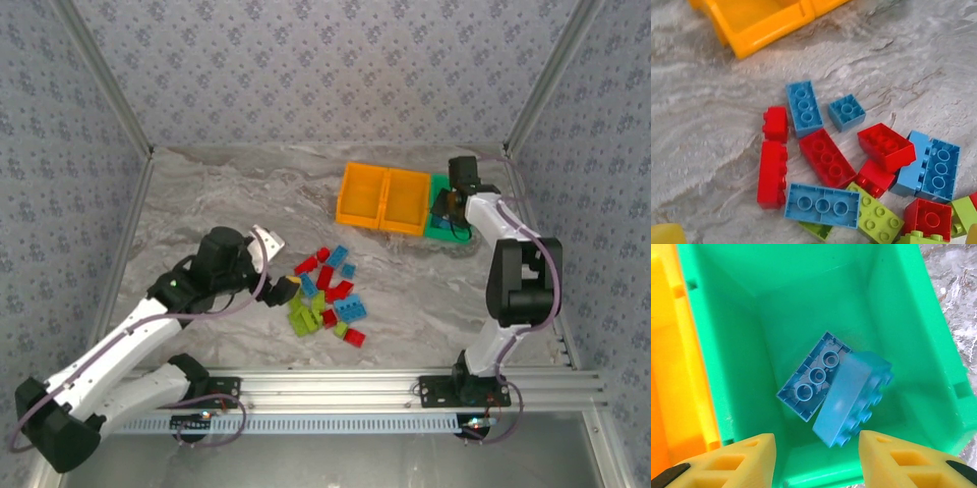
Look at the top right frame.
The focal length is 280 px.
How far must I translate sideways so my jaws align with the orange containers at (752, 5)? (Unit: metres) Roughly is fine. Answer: Something like 0.11 m left.
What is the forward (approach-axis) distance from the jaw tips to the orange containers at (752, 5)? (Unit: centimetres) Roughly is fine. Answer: About 39 cm, forward only.
